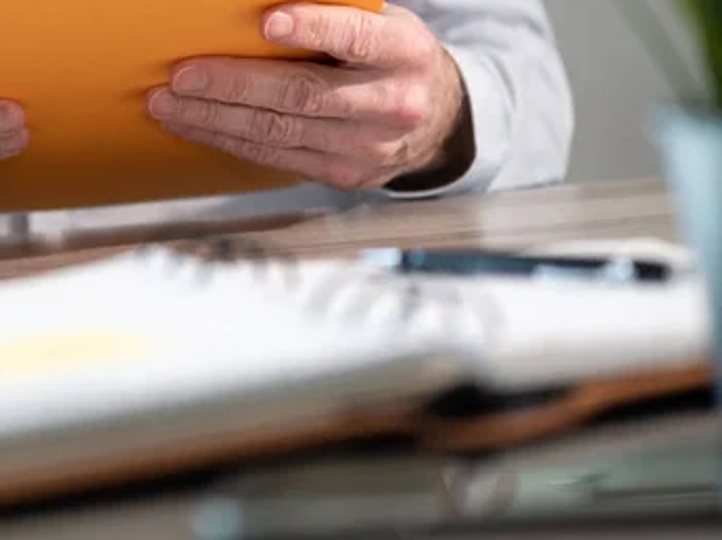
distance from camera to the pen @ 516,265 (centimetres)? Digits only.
100.7
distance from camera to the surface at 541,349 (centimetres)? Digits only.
90.4
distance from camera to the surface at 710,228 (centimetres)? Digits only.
84.6
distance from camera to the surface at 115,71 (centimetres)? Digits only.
127.7
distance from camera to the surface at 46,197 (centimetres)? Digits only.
140.0
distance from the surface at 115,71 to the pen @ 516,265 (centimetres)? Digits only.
32.2
